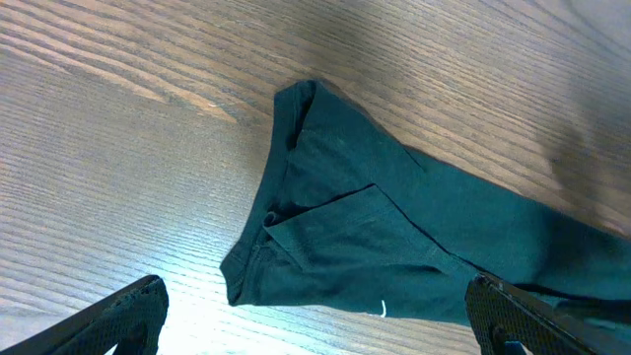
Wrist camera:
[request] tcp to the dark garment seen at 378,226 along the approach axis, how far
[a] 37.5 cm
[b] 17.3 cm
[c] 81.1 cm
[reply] [b]
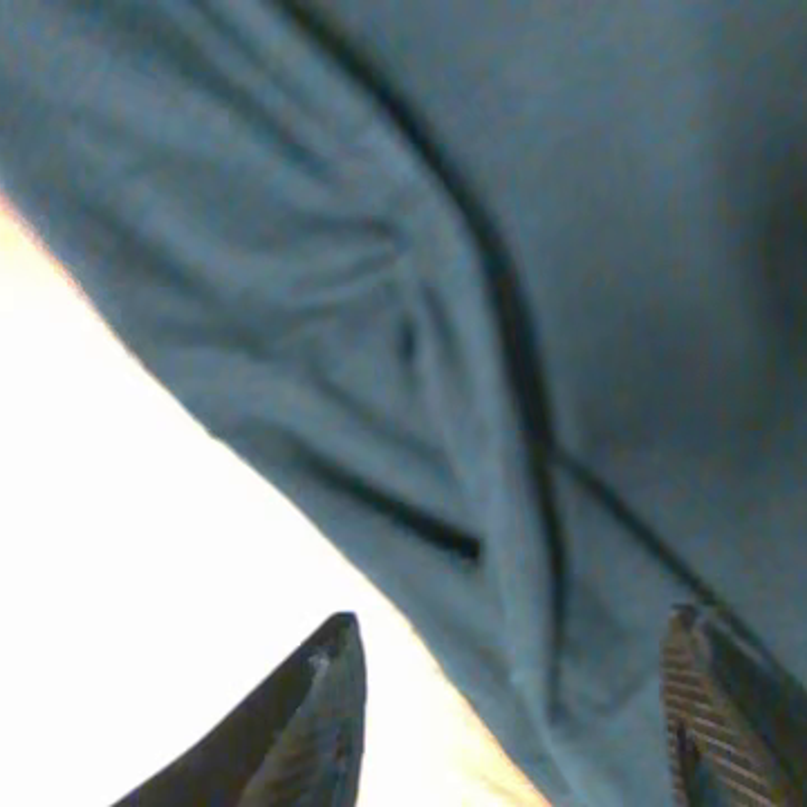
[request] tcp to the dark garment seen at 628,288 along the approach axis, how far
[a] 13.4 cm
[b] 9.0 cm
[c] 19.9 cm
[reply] [a]
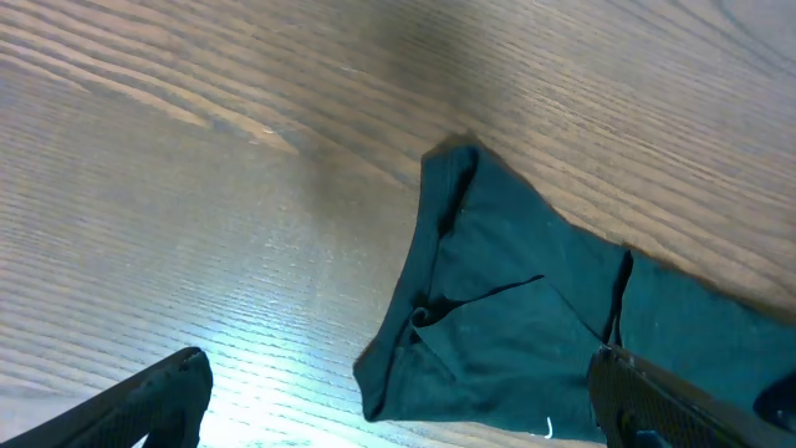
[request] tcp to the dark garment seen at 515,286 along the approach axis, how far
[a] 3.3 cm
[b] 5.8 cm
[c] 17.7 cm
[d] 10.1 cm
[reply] [c]
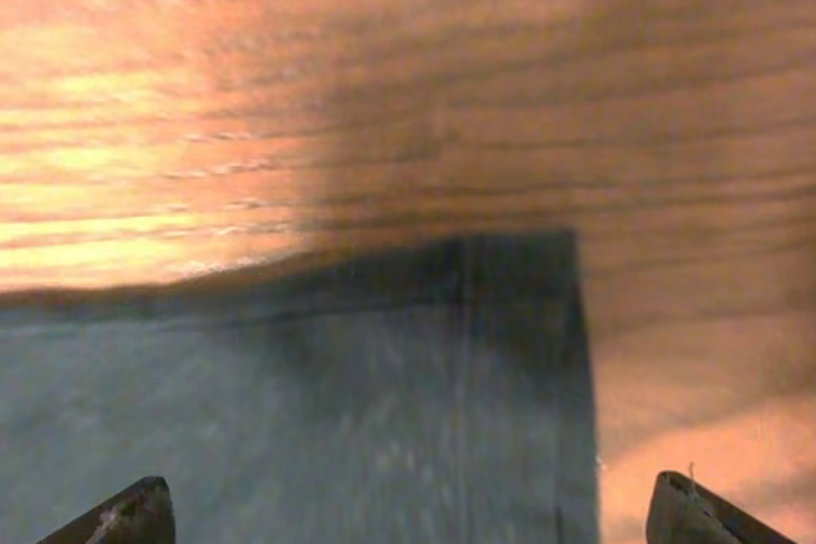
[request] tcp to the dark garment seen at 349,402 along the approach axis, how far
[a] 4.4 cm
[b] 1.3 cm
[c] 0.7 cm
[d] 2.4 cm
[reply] [a]
